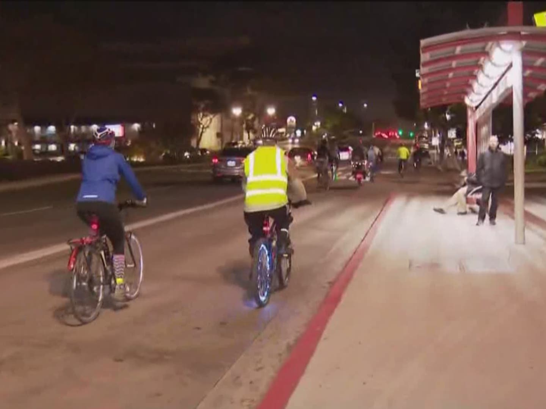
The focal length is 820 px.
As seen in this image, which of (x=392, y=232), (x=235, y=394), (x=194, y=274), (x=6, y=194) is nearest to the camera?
(x=235, y=394)

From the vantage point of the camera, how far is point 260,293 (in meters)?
8.66

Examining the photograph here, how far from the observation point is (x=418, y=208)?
2048 centimetres

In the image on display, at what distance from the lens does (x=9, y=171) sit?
37450 mm

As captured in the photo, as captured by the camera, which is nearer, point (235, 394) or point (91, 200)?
point (235, 394)

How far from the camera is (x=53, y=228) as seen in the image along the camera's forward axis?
1684 centimetres

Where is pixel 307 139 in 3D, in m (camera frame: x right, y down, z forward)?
(2.63, -4.97, 62.36)

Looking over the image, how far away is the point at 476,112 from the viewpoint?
20279 mm

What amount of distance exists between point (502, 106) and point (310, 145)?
932 centimetres

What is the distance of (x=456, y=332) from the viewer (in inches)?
292

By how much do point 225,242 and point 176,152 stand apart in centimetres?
4964

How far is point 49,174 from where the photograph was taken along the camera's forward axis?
137 feet

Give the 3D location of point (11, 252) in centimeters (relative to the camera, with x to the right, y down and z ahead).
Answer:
(-421, 77, 1313)

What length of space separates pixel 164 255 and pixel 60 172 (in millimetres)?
32081

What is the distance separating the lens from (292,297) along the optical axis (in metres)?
9.38

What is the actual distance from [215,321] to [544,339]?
3.10 m

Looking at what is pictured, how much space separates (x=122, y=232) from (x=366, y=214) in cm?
1199

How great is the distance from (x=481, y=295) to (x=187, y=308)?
3.21m

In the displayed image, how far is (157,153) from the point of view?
6247 cm

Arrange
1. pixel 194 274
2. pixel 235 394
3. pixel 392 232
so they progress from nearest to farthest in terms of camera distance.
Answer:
pixel 235 394 < pixel 194 274 < pixel 392 232

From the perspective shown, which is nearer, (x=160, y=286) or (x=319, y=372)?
(x=319, y=372)

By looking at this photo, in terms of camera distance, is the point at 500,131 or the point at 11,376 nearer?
the point at 11,376

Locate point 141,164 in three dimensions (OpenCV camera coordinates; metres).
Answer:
(-8.96, -2.74, 55.65)
